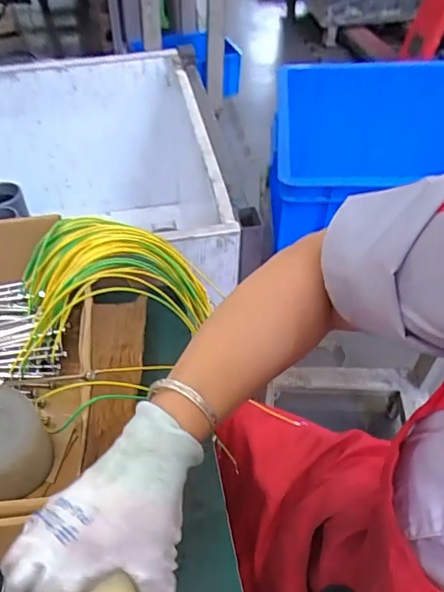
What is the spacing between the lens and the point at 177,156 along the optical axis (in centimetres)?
115.5

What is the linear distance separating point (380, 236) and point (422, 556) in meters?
0.190

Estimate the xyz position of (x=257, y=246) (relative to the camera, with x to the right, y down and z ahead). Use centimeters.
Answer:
(4.3, -4.7, 68.0)

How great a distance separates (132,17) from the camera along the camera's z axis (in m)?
2.586

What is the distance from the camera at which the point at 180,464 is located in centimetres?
26.0

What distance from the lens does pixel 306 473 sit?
1.688ft

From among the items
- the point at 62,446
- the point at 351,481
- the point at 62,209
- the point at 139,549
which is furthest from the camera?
the point at 62,209

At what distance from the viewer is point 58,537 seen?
21.4 centimetres

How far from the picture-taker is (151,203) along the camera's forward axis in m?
1.246

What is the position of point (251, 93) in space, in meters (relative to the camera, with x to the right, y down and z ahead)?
(0.116, -0.886, 2.765)

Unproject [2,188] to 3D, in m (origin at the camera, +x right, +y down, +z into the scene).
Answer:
(-0.383, -0.160, 0.871)

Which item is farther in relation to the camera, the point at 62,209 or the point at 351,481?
the point at 62,209

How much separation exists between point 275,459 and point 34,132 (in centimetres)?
91.2

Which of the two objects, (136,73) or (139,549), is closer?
(139,549)

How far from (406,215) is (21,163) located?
1.042 meters

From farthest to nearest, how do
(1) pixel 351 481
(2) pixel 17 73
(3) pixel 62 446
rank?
1. (2) pixel 17 73
2. (1) pixel 351 481
3. (3) pixel 62 446

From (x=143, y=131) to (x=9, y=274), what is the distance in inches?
23.73

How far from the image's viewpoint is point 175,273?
586 millimetres

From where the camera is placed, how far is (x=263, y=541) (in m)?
0.463

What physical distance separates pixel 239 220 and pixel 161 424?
0.451m

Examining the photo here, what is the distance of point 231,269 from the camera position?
0.681 metres

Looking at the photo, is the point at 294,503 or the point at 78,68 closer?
the point at 294,503

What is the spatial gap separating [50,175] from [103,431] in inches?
33.97
